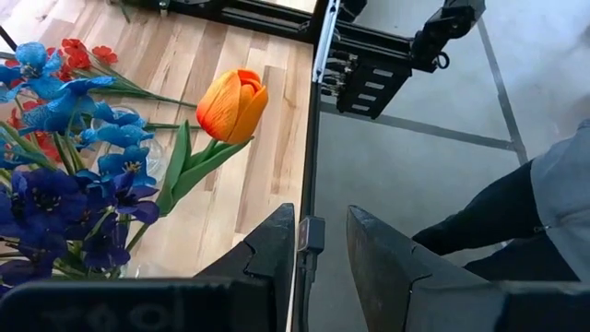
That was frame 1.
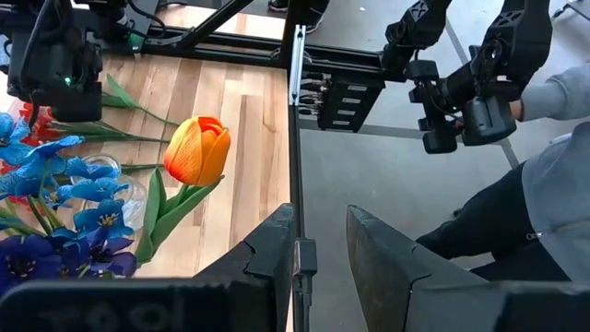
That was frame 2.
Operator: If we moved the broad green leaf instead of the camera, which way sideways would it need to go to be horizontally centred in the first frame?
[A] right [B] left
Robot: [A] right
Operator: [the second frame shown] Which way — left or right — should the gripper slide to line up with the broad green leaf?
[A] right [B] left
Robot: [B] left
